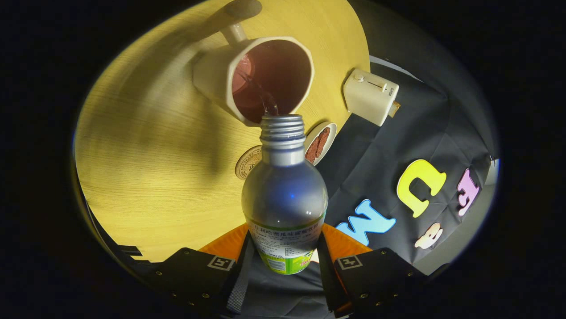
Which one is deeper in the image, the spot at pixel <210, 172> or the spot at pixel <308, 220>?
[A] the spot at pixel <210, 172>
[B] the spot at pixel <308, 220>
[A] the spot at pixel <210, 172>
what depth is the spot at pixel <311, 71> at
[A] 0.12m
[B] 0.04m
[C] 0.07m
[D] 0.19m
[A] 0.12m
How far away from the viewer does the spot at pixel <205, 107> sit?
[A] 0.18m
[B] 0.09m
[A] 0.18m
Identify the one closer to the camera: the spot at pixel <386, 219> or the spot at pixel <207, 257>.
[A] the spot at pixel <207, 257>
[B] the spot at pixel <386, 219>
[A] the spot at pixel <207, 257>
Are the camera and the spot at pixel <353, 77> separated by more than 0.3m?
[A] No
[B] Yes
[B] Yes
